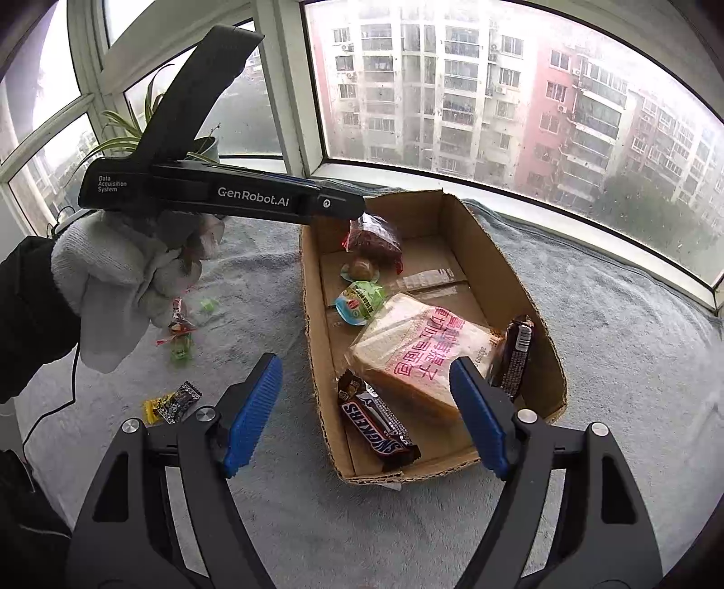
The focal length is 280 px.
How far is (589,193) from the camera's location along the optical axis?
0.28m

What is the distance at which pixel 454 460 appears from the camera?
0.498ft

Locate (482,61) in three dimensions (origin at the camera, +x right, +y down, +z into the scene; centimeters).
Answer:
(14.4, -27.1, 23.2)

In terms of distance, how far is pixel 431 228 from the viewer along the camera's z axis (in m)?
0.33

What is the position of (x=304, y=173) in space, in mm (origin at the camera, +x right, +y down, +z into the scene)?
(-98, -188, 431)

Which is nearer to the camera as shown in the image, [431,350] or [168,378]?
[431,350]

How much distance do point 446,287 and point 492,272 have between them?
0.175ft

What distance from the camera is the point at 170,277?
0.12 meters

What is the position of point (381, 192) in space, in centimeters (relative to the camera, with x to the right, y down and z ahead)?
(2.6, -13.7, 39.1)

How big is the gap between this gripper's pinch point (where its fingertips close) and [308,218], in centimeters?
7.6

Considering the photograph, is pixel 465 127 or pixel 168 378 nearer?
pixel 168 378

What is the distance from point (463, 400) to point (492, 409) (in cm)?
2.0

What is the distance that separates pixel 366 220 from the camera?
0.903 feet

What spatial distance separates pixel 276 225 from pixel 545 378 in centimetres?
36.4

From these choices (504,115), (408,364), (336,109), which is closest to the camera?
(408,364)

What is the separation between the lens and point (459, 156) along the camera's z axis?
0.35 m

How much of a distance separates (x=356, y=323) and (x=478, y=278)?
129 millimetres

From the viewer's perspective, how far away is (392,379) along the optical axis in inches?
7.43

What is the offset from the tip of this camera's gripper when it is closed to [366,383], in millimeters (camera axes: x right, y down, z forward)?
(1, 32, 60)

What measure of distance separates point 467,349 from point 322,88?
0.40 m

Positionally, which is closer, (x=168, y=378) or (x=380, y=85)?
(x=168, y=378)

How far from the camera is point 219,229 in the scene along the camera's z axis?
0.13 metres

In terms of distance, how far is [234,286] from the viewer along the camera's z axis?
0.31m

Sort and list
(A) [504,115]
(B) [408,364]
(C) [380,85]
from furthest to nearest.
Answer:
(C) [380,85] > (A) [504,115] > (B) [408,364]

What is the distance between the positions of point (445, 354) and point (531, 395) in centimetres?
8.9

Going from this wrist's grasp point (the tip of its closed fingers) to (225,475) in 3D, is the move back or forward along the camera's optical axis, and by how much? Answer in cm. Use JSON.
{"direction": "back", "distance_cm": 7.3}

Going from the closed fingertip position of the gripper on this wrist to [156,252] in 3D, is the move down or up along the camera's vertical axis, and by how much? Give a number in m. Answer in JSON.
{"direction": "up", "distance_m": 0.053}
